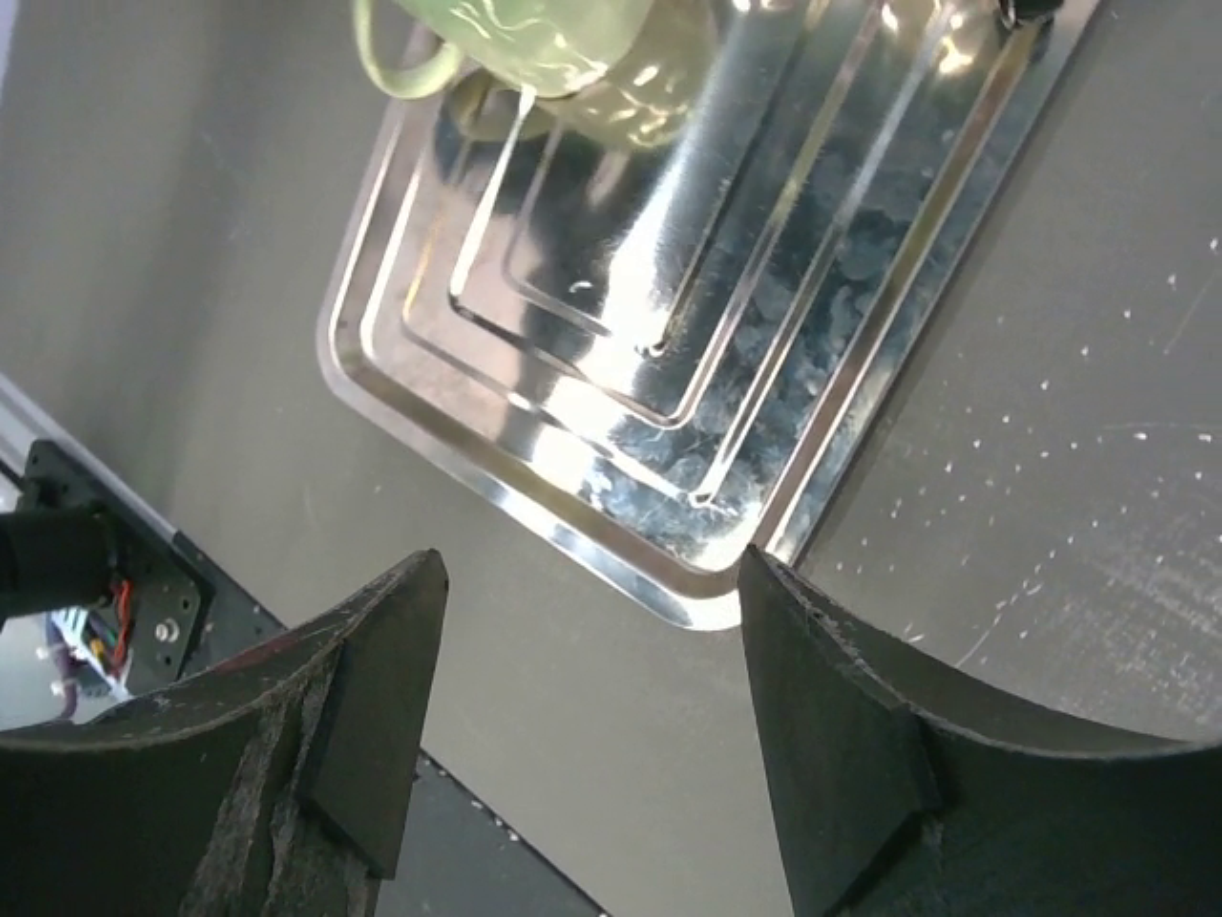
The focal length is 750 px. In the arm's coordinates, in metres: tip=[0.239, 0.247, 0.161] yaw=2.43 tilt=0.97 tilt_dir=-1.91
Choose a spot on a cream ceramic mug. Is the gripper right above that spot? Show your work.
Cream ceramic mug: pixel (545, 46)
Going straight down, the gripper lands at: (774, 523)
Offset right in the picture ≈ -0.079 m
Offset up in the picture ≈ 0.179 m
Picture right, in the arm's axes = (cos(yaw), sin(yaw)) = (cos(2.43), sin(2.43)) = (-0.757, 0.653)
Picture up, in the arm's axes = (-sin(yaw), cos(yaw)) = (-0.653, -0.757)
Move = offset right * picture right + offset up * picture up = -0.079 * (-0.757, 0.653) + 0.179 * (-0.653, -0.757) = (-0.057, -0.187) m
Target = tip + move = (0.239, 0.247) + (-0.057, -0.187) = (0.182, 0.060) m
Distance to move = sqrt((-0.057)^2 + (-0.187)^2) = 0.195 m
Lined up (within 0.02 m)? 0.195 >= 0.02, so no
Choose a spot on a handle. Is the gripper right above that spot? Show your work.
Handle: pixel (426, 77)
Going straight down, the gripper lands at: (774, 523)
Offset right in the picture ≈ -0.152 m
Offset up in the picture ≈ 0.193 m
Picture right, in the arm's axes = (cos(yaw), sin(yaw)) = (cos(2.43), sin(2.43)) = (-0.757, 0.653)
Picture up, in the arm's axes = (-sin(yaw), cos(yaw)) = (-0.653, -0.757)
Move = offset right * picture right + offset up * picture up = -0.152 * (-0.757, 0.653) + 0.193 * (-0.653, -0.757) = (-0.011, -0.245) m
Target = tip + move = (0.239, 0.247) + (-0.011, -0.245) = (0.228, 0.002) m
Distance to move = sqrt((-0.011)^2 + (-0.245)^2) = 0.245 m
Lined up (within 0.02 m)? 0.245 >= 0.02, so no
